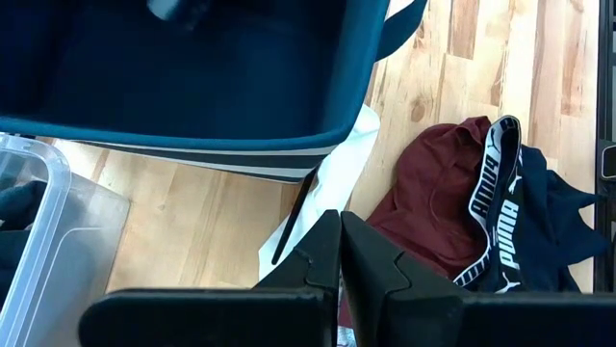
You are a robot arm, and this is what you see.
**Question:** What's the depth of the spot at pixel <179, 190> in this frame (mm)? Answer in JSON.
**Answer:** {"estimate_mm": 388}

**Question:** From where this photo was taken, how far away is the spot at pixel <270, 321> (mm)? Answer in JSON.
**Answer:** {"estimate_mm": 35}

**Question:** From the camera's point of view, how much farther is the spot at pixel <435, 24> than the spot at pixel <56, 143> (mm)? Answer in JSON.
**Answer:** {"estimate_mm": 68}

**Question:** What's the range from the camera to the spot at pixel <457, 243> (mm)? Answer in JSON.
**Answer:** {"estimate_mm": 353}

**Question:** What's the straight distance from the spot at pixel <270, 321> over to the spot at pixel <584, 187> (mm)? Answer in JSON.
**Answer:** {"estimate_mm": 539}

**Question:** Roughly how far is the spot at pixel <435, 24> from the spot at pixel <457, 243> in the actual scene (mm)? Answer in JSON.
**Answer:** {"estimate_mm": 322}

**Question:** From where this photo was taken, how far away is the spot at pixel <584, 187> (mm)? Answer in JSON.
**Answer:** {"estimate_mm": 420}

